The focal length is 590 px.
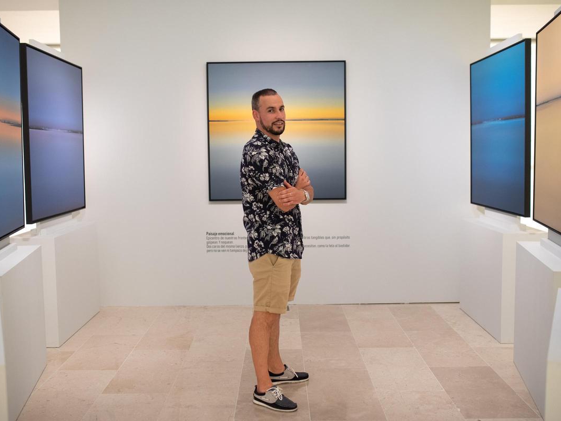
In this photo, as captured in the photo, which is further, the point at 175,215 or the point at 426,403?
the point at 175,215

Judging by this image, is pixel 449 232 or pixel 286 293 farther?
pixel 449 232

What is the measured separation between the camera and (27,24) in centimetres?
688

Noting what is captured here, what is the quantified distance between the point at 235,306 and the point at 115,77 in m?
2.60

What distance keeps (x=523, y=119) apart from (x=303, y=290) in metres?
2.70

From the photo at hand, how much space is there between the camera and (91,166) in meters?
5.99

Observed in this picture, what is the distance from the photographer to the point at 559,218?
358 centimetres

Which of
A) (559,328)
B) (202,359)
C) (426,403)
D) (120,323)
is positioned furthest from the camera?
(120,323)

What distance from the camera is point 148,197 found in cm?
602

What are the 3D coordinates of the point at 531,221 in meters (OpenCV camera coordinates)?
(2.86, 0.12, 6.73)

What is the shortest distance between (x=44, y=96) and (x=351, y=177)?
2.95m

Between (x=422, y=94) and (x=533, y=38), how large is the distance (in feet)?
6.59

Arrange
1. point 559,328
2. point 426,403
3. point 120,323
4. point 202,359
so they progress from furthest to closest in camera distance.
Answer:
point 120,323 > point 202,359 > point 426,403 > point 559,328

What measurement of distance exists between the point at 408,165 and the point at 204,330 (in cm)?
260

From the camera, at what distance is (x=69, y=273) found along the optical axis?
507 cm

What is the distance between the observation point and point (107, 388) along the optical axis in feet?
12.7

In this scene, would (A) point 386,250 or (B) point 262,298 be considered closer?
(B) point 262,298

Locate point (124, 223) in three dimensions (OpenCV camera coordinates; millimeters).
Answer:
(-1594, 137, 6025)

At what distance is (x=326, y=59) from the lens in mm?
5922

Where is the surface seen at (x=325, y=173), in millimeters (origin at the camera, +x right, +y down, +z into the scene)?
(449, -373, 5938)

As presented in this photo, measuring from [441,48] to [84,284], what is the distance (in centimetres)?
416

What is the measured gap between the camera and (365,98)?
5.95 meters

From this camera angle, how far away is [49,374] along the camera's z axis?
4131mm
